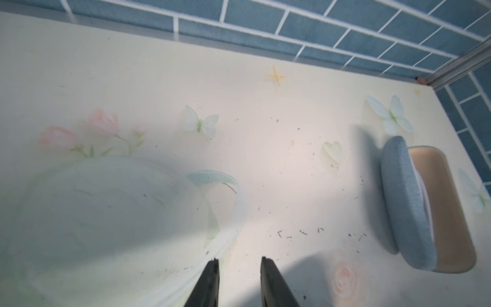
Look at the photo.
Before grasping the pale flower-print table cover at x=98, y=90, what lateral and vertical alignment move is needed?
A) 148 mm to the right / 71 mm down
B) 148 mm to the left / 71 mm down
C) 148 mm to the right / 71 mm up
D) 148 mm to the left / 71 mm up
D
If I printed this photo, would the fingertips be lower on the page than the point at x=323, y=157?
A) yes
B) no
A
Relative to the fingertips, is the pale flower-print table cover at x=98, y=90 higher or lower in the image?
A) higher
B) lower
A
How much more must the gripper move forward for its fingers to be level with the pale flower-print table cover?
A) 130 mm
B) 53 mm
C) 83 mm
A
